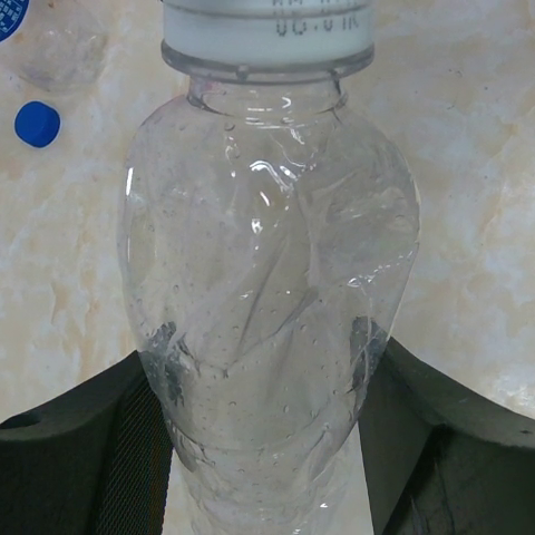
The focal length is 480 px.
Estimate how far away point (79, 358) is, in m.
0.298
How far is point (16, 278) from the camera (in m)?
0.326
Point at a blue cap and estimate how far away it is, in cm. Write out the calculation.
Location: (38, 117)
Edge pixels: (17, 114), (57, 134)
Apparent size = √((57 − 17)² + (134 − 114)²) = 45 px
Actual size ≈ 3.0 cm
Distance from the camera = focal length × actual size ÷ apparent size = 480 × 3.0 ÷ 45 = 32.0 cm
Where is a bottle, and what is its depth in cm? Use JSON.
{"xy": [41, 36], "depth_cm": 28.4}
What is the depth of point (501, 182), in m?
0.231
